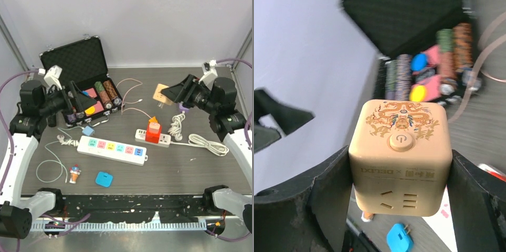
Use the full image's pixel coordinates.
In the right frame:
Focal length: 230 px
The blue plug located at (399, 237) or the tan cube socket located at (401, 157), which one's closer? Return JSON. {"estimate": "tan cube socket"}
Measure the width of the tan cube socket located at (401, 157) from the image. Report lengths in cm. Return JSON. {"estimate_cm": 5.4}
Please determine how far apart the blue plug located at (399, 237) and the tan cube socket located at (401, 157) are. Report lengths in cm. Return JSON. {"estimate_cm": 45.6}
